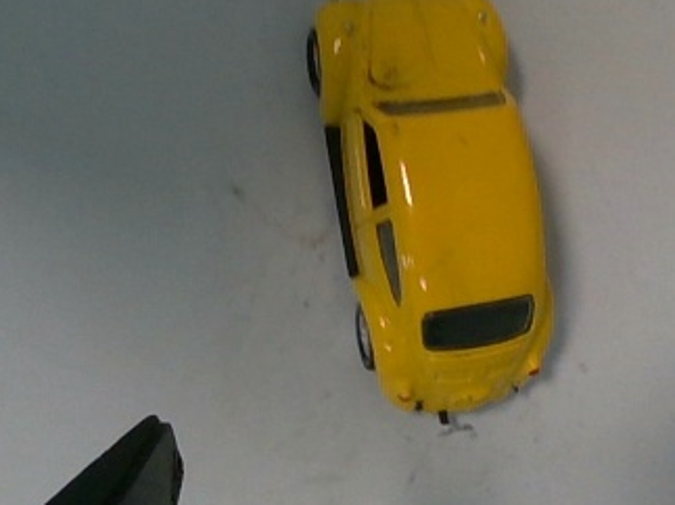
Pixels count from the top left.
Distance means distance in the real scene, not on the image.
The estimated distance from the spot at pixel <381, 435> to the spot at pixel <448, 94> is 8 centimetres.
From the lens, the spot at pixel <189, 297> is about 20 centimetres away.
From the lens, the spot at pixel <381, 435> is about 20 centimetres away.
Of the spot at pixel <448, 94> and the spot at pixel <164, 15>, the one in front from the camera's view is the spot at pixel <448, 94>.
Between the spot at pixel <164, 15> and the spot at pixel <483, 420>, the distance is 13 centimetres.
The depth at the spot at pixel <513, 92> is 22 centimetres.
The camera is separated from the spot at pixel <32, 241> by 20 centimetres.
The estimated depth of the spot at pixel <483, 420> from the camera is 21 centimetres.
